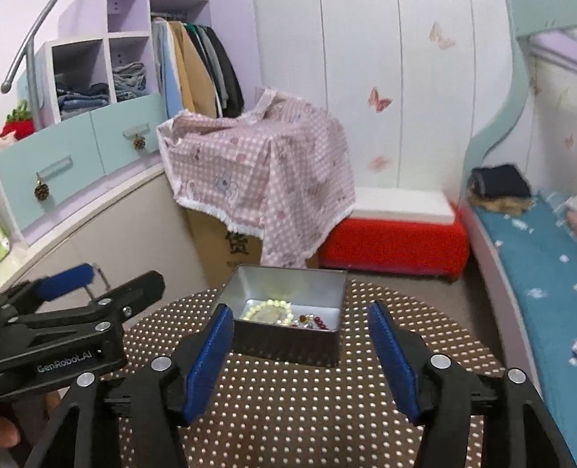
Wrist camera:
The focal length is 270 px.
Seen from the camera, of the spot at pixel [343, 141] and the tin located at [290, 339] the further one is the spot at pixel [343, 141].
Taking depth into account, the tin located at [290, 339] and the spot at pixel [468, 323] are 120.0 cm apart.
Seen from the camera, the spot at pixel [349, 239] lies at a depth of 133.2 cm.
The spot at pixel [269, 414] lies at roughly 24.0 cm from the camera.
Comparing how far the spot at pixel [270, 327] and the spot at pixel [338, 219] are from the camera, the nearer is the spot at pixel [270, 327].
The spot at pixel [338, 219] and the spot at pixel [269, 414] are 109.9 cm apart.
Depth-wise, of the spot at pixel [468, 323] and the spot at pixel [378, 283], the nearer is the spot at pixel [468, 323].
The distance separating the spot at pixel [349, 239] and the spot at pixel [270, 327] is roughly 111.4 cm.
